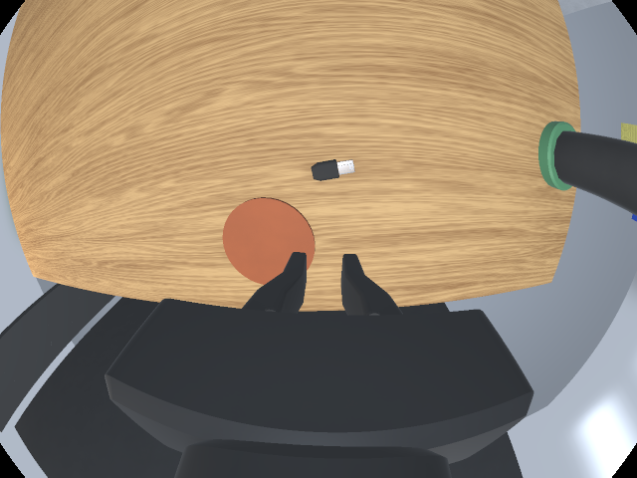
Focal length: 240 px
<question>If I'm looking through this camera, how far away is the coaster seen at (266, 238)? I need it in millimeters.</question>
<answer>about 247 millimeters</answer>
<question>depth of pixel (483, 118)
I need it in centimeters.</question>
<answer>about 18.1 centimeters</answer>
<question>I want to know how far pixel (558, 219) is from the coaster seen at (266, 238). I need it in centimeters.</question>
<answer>about 40.7 centimeters</answer>
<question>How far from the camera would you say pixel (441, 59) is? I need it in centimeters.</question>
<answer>about 16.3 centimeters</answer>
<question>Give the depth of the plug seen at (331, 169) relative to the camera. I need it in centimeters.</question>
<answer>about 20.7 centimeters</answer>
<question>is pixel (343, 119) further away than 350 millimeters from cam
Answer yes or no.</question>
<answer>no</answer>
